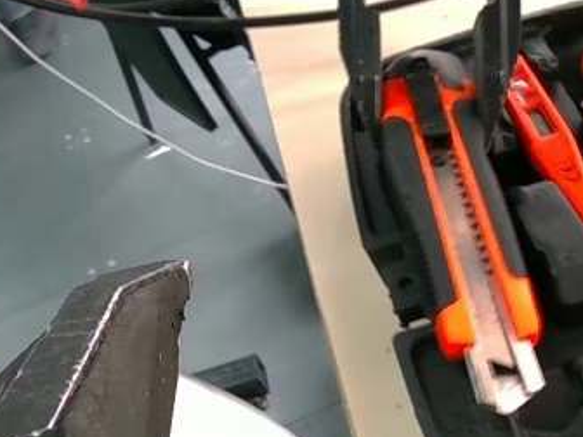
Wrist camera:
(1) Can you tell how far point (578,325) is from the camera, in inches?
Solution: 8.4 inches.
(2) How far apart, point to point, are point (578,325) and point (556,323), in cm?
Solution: 0.7 centimetres.
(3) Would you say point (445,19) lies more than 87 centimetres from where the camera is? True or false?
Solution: False.
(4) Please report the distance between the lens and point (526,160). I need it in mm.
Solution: 262 millimetres.
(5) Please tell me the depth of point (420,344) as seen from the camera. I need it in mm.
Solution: 205 millimetres.
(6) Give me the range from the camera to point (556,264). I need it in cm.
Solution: 21.3 centimetres.
